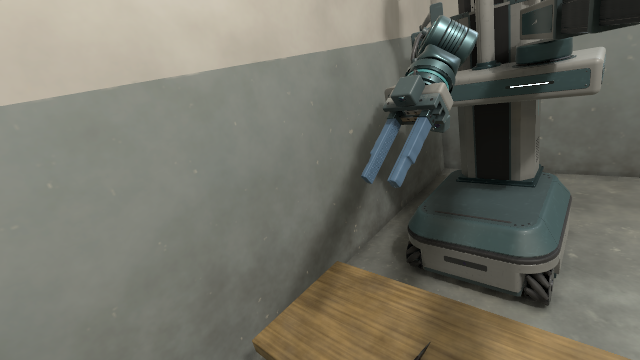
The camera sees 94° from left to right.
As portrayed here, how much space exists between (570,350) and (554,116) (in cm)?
156.2

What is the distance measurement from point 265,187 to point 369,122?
2.164 feet

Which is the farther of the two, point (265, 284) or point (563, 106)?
point (563, 106)

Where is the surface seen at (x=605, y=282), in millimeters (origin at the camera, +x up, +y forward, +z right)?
(-333, 975, 928)

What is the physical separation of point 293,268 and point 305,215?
0.666ft

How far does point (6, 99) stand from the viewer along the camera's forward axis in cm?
55.7

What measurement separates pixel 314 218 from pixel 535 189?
0.828 meters

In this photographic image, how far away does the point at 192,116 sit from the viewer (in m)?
0.811

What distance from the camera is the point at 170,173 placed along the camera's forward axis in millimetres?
780

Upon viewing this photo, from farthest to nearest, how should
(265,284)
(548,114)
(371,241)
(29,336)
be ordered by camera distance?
(548,114) → (371,241) → (265,284) → (29,336)

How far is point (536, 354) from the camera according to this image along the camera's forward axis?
481 mm

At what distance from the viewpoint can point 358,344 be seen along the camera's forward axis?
1.867ft

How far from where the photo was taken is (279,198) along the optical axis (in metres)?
1.054

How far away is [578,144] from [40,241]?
2205 mm

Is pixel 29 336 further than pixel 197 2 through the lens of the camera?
No

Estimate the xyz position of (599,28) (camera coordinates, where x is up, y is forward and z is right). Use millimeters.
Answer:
(250, 494, 460)

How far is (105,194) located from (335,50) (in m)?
0.943

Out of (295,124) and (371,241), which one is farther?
(371,241)

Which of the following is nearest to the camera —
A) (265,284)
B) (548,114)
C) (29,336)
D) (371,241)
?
(29,336)

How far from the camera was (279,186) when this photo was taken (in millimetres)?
1050

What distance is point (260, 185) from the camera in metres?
0.990

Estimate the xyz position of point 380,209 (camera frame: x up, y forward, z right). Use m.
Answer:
(-0.153, 1.552, 0.313)

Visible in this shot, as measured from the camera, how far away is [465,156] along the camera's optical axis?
4.124 ft
